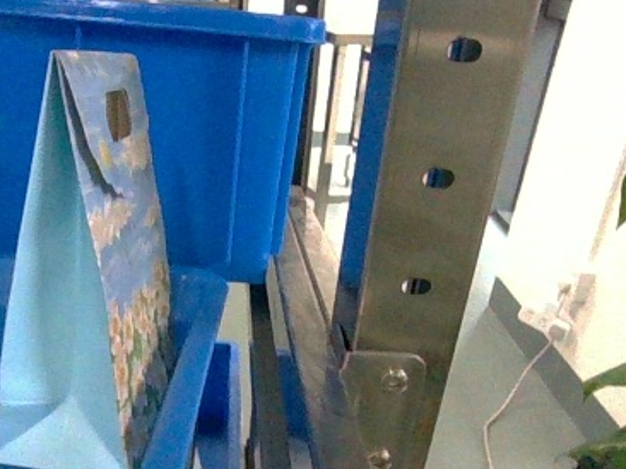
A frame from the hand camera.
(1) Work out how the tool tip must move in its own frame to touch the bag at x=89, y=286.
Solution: Left: 5.8 cm, down: 4.4 cm, forward: 13.7 cm
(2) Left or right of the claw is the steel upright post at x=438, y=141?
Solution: Right!
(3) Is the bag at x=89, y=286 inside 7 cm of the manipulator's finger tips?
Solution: no
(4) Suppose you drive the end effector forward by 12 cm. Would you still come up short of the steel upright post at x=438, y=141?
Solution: yes
